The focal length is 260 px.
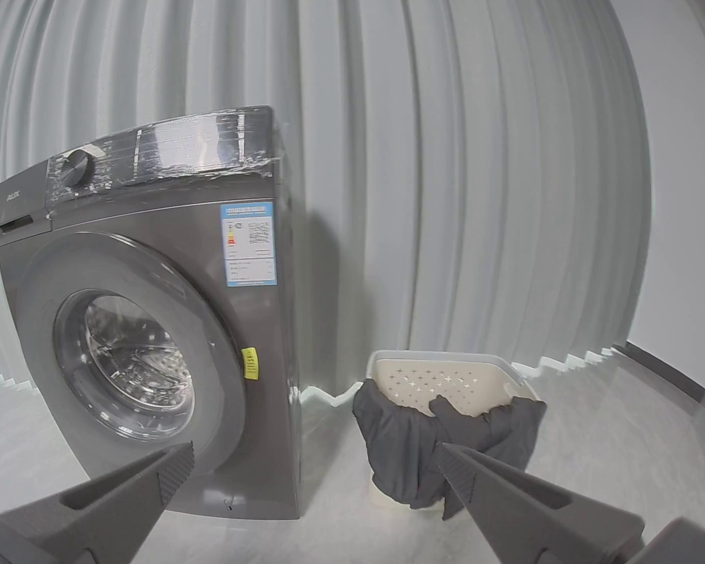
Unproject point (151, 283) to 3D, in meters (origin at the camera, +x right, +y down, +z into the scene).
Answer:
(-0.255, -0.004, 0.280)

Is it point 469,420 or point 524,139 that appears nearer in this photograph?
point 469,420

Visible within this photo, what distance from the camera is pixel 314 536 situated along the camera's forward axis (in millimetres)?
452

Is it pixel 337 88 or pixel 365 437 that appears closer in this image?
pixel 365 437

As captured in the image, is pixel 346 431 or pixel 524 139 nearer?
pixel 346 431

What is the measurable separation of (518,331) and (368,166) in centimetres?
94.8

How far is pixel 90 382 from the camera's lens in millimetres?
350

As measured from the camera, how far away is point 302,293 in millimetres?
937

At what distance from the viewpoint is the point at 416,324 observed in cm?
107.6

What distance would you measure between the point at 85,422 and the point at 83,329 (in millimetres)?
194

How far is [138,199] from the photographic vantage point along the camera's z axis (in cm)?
28.1

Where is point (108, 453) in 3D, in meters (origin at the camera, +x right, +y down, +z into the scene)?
(-0.488, 0.343, 0.322)

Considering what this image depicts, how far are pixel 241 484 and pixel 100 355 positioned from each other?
41.2 cm

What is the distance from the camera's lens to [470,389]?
710 mm

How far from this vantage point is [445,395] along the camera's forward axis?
28.36 inches

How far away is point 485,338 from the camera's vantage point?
1.113 metres

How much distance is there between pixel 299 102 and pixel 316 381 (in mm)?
1052

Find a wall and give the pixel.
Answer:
[697,229]
